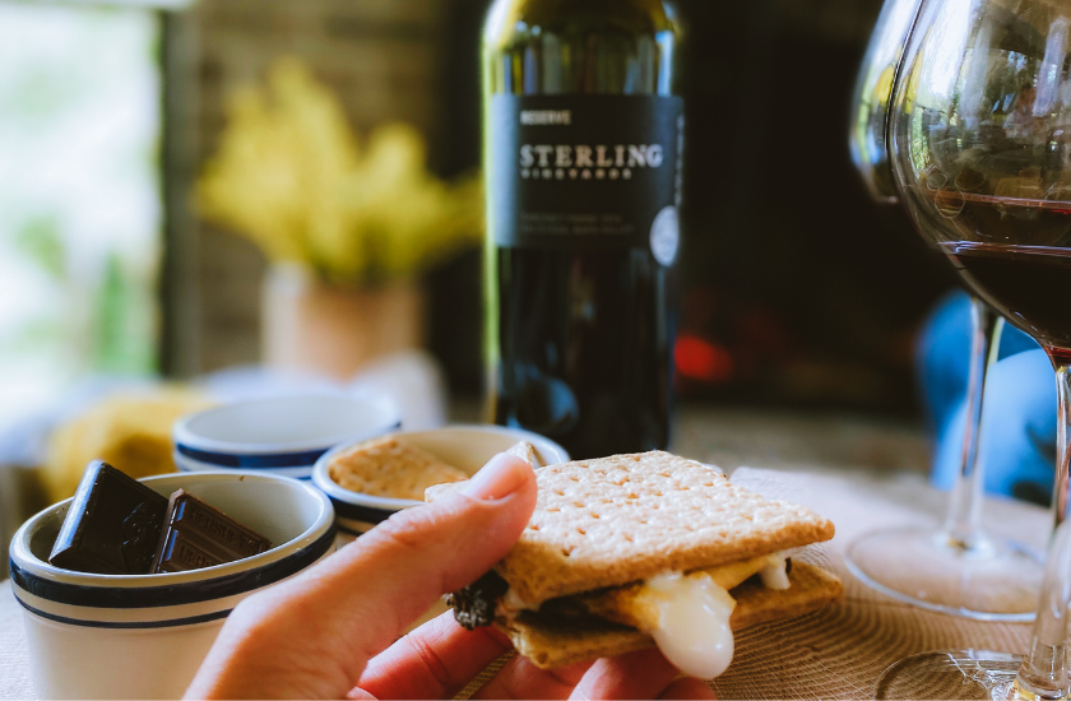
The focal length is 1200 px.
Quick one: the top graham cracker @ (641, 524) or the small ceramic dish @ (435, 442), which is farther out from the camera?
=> the small ceramic dish
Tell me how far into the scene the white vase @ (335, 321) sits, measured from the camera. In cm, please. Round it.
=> 87 cm
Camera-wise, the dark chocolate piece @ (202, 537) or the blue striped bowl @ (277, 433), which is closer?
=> the dark chocolate piece
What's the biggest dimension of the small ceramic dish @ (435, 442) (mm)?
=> 65 mm
